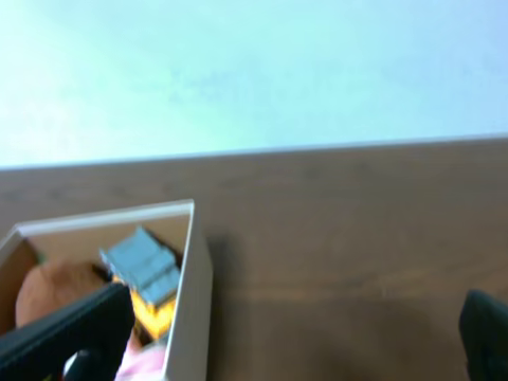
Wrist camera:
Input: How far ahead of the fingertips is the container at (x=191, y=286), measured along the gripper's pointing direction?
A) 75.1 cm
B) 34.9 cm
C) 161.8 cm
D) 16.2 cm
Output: D)
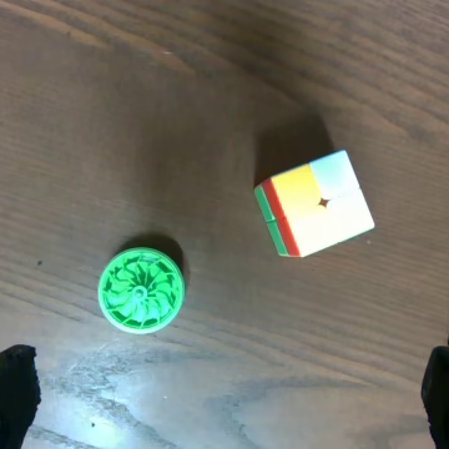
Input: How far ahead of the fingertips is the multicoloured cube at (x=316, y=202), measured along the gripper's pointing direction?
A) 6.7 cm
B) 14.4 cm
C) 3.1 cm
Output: B)
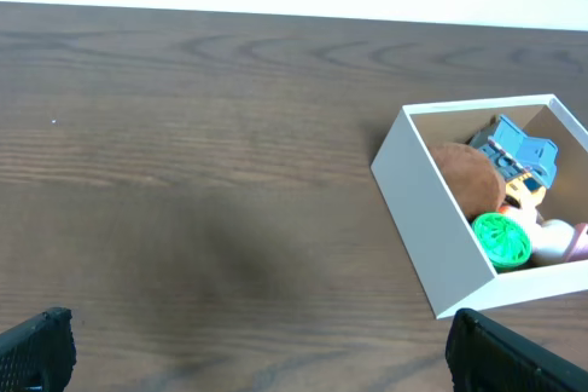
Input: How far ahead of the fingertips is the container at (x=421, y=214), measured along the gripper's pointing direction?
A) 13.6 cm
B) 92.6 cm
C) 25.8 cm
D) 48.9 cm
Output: C)
